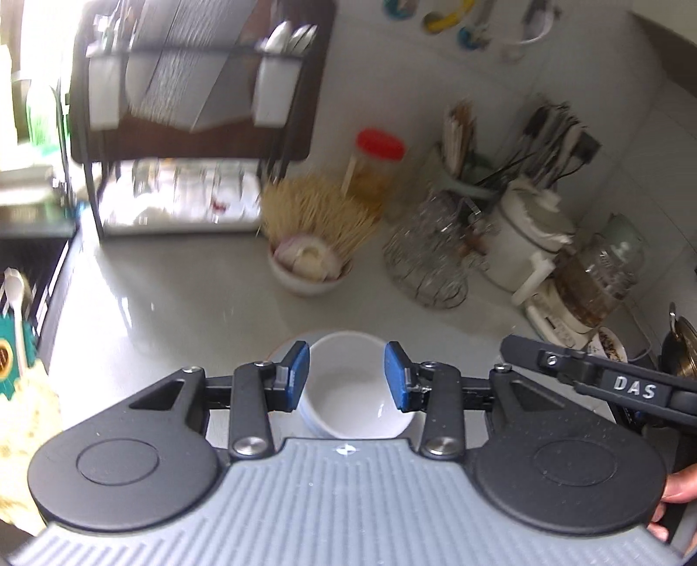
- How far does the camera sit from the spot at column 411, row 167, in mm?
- 626 mm
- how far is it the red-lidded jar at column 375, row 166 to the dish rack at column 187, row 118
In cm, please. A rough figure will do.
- 33 cm
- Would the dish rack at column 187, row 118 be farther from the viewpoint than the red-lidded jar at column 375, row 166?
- no
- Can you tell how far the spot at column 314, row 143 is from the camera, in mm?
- 579 mm
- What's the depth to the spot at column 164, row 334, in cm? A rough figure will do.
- 35 cm
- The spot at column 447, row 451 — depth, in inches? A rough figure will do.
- 2 in
